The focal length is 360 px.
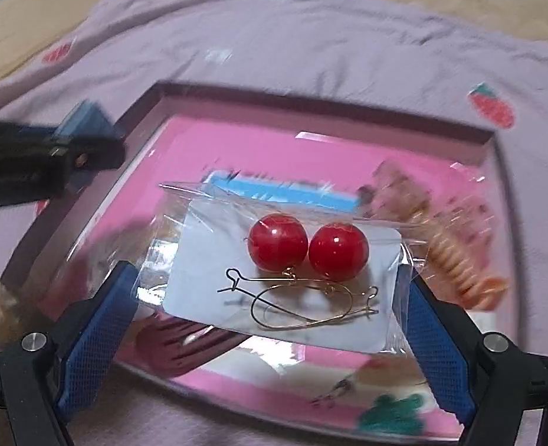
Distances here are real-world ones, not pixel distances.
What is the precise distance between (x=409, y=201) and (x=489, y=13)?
21.92 inches

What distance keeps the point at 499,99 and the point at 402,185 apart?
0.720 feet

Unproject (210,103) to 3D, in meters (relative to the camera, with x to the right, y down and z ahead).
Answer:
(-0.056, -0.105, 0.304)

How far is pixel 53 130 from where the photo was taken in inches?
6.84

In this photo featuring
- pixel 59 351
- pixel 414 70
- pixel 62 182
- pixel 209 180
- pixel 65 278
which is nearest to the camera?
pixel 59 351

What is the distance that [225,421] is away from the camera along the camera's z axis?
0.170 metres

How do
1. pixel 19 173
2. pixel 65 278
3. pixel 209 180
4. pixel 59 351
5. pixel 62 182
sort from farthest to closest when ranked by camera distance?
pixel 209 180, pixel 65 278, pixel 62 182, pixel 19 173, pixel 59 351

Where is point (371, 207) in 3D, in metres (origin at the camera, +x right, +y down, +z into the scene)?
(0.069, -0.010, 0.249)

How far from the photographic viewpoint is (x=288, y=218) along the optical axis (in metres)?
0.107

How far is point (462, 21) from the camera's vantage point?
44.0cm

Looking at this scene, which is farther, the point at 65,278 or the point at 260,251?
the point at 65,278

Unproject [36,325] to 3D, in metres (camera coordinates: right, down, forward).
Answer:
(-0.158, 0.075, 0.201)

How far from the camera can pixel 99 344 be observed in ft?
0.280

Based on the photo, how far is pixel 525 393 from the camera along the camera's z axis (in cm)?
5.9

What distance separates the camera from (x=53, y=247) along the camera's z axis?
0.224 meters

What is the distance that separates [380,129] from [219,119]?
141mm

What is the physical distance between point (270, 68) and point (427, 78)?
0.170 m

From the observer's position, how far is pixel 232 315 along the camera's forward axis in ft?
0.354

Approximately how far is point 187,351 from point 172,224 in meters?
0.096

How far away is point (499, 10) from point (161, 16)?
62.2 cm

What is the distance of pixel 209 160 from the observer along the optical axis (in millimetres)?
286

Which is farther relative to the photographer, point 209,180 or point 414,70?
point 414,70

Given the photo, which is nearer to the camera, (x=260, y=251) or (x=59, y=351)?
(x=59, y=351)
